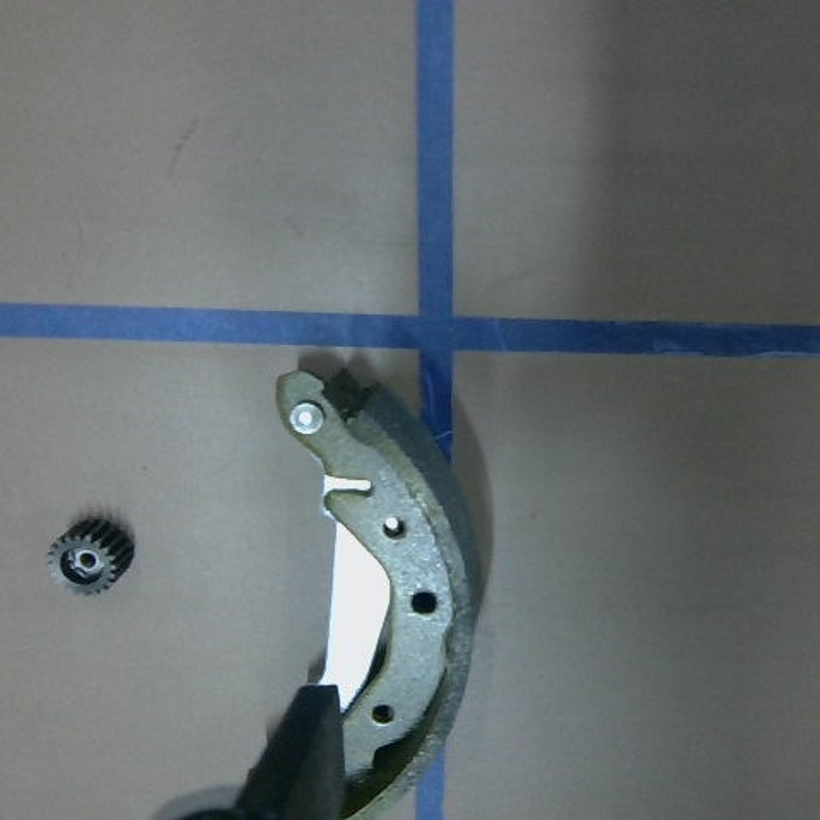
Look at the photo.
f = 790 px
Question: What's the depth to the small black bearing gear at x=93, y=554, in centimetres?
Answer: 24.5 centimeters

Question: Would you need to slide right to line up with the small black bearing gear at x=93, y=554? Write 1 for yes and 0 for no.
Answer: 0

